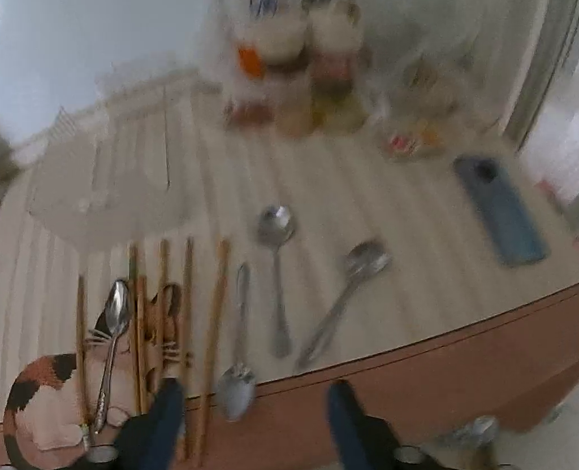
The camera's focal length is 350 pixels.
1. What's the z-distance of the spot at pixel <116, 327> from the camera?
It's roughly 334mm from the lens.
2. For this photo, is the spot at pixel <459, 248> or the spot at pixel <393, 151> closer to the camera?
The spot at pixel <459, 248> sits closer.
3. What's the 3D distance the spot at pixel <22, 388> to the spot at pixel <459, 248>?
541mm
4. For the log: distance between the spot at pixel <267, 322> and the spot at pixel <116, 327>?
My estimate is 165mm.
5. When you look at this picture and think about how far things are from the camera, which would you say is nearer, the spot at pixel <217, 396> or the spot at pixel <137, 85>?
the spot at pixel <217, 396>
